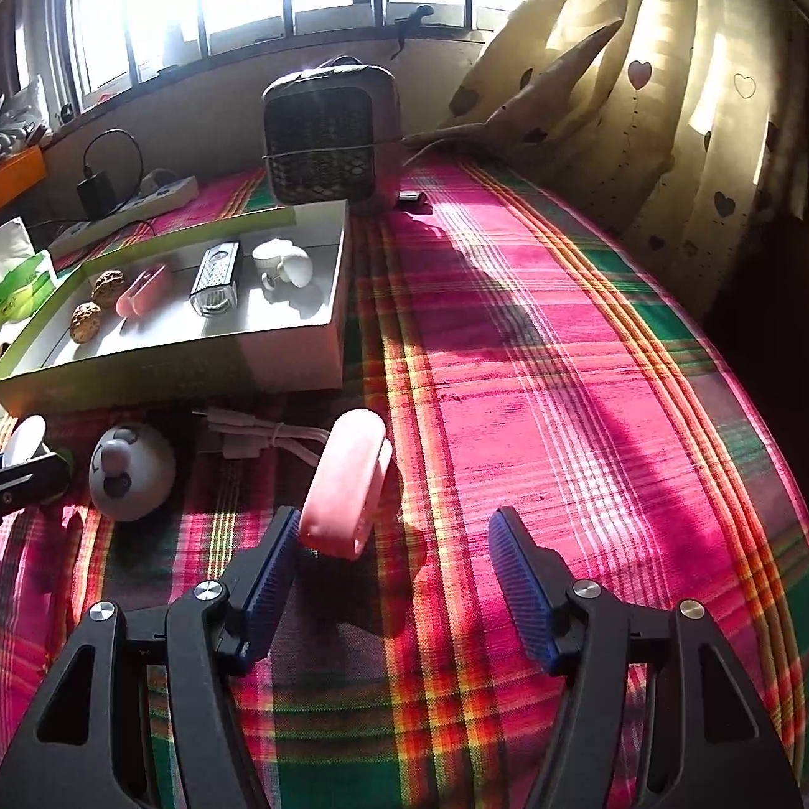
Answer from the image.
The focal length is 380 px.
Q1. Is the pink clip at (x=338, y=512) too wide to be grasped by fingers that can open only to 4 cm?
1: Yes
2: No
A1. 2

Q2. Down or up: in the picture, where is the pink clip at (x=338, y=512) compared with the box at (x=283, y=338)?
1: down
2: up
A2. 1

